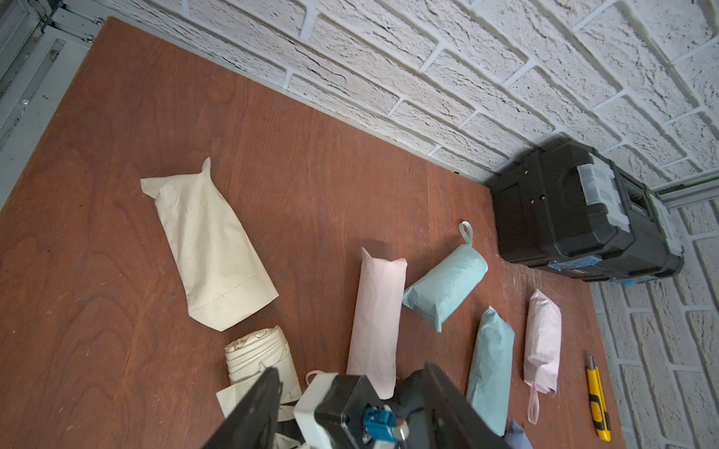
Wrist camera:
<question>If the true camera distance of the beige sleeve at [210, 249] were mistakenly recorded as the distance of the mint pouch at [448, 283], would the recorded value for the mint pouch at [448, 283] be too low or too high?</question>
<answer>Too low.</answer>
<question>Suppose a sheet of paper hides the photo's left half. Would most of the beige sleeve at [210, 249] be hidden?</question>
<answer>Yes.</answer>
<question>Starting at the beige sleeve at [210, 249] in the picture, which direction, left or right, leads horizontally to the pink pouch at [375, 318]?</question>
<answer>Right.</answer>
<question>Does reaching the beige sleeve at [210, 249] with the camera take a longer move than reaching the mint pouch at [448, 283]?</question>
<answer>No.</answer>
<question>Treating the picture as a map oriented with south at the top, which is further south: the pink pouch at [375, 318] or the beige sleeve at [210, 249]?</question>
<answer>The beige sleeve.</answer>
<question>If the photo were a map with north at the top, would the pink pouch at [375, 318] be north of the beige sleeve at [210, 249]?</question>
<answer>No.</answer>
